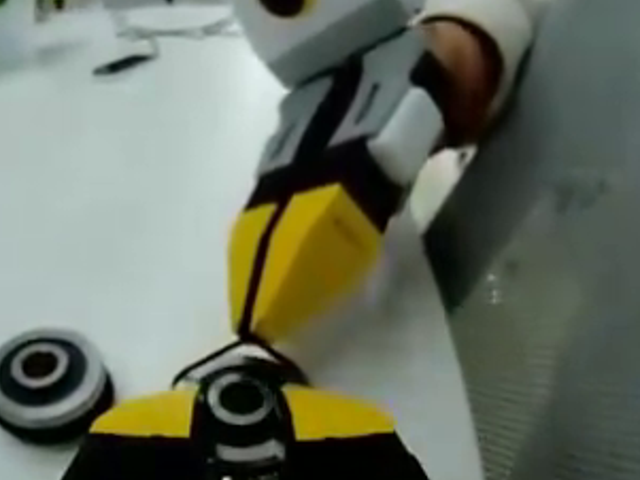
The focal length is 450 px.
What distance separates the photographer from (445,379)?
168mm

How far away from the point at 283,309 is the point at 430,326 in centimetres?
8.7

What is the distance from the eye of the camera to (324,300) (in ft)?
0.45

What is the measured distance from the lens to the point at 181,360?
160 millimetres

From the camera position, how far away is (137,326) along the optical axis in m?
0.17

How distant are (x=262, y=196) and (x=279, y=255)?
3.8 cm

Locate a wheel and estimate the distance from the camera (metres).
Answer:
[243,404], 0.129 metres

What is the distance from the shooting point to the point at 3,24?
0.53 meters

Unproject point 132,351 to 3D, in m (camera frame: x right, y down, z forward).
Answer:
(-0.069, 0.045, 0.159)

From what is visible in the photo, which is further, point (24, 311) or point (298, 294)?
point (24, 311)

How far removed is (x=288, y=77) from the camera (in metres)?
0.20

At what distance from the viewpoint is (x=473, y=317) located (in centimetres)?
21.1

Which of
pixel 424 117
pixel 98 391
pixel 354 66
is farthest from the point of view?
pixel 354 66

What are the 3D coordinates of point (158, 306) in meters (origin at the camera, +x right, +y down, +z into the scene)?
(-0.067, 0.030, 0.183)

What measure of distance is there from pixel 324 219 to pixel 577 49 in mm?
163

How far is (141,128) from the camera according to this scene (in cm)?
35.9

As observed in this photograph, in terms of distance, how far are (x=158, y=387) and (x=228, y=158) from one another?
8.11 inches
